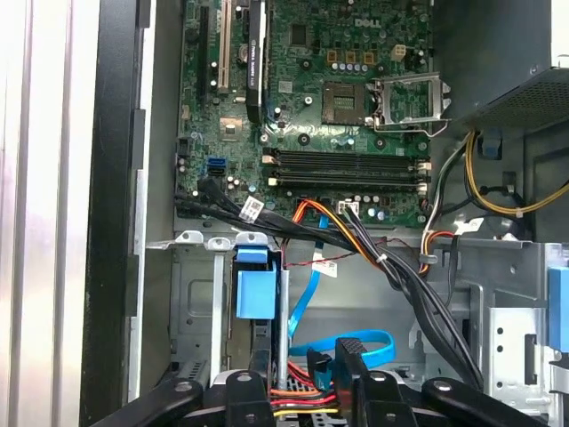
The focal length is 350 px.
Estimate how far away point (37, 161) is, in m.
0.346
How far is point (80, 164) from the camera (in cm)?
34.8
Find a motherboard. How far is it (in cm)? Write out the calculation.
Location: (300, 108)
Opposite edges: (180, 100), (432, 114)
Size in the image = √((432 - 180)² + (114 - 100)²) = 252 px
Actual size ≈ 24.2 cm
Depth = focal length × actual size / size in the image = 350 × 24.2 / 252 = 33.6 cm
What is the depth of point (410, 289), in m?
0.271
